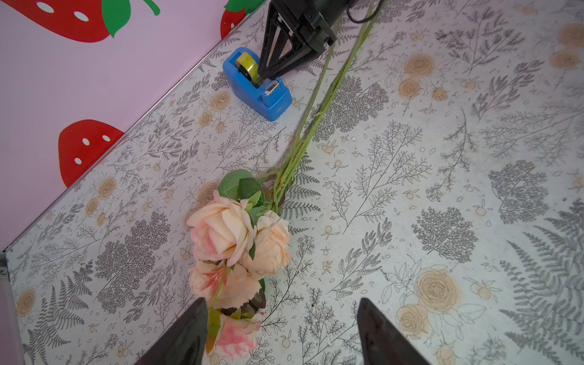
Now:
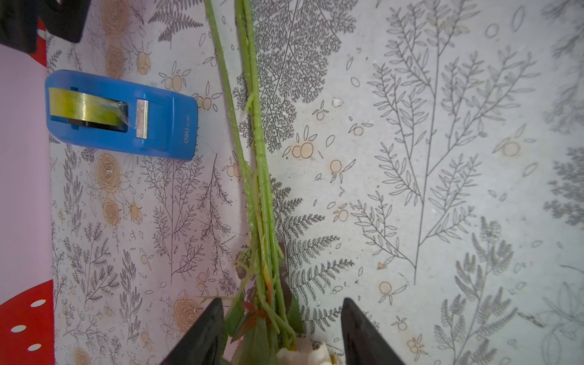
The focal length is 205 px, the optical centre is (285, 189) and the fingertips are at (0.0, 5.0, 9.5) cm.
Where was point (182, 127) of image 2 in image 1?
[280, 105]
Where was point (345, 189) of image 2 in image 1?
[336, 175]
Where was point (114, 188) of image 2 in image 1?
[218, 109]
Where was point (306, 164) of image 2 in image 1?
[325, 155]
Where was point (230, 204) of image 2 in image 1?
[277, 151]
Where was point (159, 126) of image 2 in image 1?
[272, 97]
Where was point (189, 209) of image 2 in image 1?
[253, 142]
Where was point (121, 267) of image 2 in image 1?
[187, 148]
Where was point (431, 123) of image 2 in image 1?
[385, 169]
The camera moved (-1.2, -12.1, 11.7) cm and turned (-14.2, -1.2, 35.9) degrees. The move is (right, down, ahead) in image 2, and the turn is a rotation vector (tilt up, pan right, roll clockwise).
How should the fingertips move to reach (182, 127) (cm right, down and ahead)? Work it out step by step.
Same point in image 1: (280, 105)
Lens distortion: small, but non-square pixels can throw off triangulation
Estimated depth ≈ 16.5 cm
Right of the camera ≈ -8.3 cm
Down from the camera ≈ -4.7 cm
From the fingertips = (right, down, depth) - fingertips = (-8.3, -4.7, 16.5) - (0.0, 5.0, 9.5) = (-8.3, -9.7, 7.0) cm
Would closing now pinch that exact spot? no
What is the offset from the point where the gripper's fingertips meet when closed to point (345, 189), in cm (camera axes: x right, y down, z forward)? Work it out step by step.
Same point in image 1: (336, 175)
Lens distortion: small
With the camera's turn undone = (336, 175) rotated by (14.2, 1.2, -35.9) degrees = (308, 94)
Shift in y = 94 - 189 = -95 px
Pixels from centre = 94 - 189 = -95 px
Depth = (focal length · move down - pixels from centre · move ahead) / shift = (205 · (-12.1) - (-95) · 11.7) / (-95) = (-2480.5 - (-1111.5)) / (-95) = -1369 / (-95) = 14.4 cm
Right of the camera = (x - centre x) · depth / focal length = (345 - 285) · 14.4 / 205 = 4.2 cm
Down from the camera = (y - centre y) · depth / focal length = (189 - 189) · 14.4 / 205 = 0.0 cm
From the fingertips = (right, down, depth) - fingertips = (4.2, 0.0, 14.4) - (0.0, 5.0, 9.5) = (4.2, -5.0, 4.9) cm
Would closing now pinch that exact spot? no
